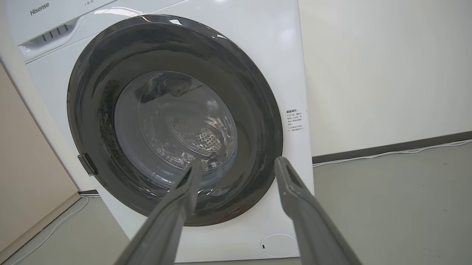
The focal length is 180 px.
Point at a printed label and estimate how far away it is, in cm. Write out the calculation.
Pixel: (294, 114)
Endpoints: (293, 109), (296, 130)
Apparent span = √((296 - 293)² + (130 - 109)²) = 21 px
True span ≈ 4.6 cm
Distance from the camera = focal length × true span / apparent span = 180 × 4.6 / 21 = 39.4 cm
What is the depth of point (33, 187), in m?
1.048
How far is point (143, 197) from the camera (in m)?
0.498
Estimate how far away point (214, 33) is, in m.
0.322
